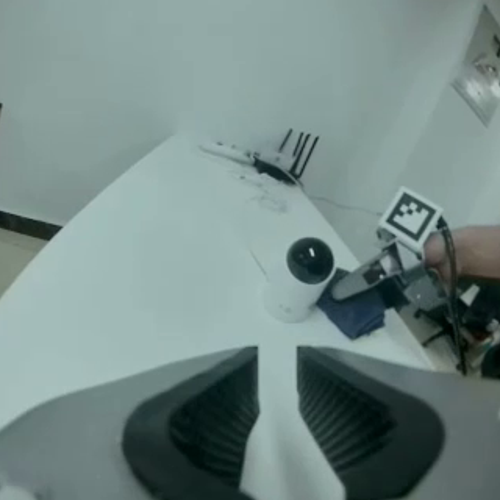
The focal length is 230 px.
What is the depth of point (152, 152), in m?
0.654
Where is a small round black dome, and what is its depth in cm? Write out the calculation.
Position in the image: (308, 260)
Opposite edges: (288, 260), (333, 260)
Apparent span = 333 - 288 = 45 px
True span ≈ 5.2 cm
Depth = focal length × true span / apparent span = 230 × 5.2 / 45 = 26.6 cm
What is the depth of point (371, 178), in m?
1.256
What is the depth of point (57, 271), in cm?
20.5
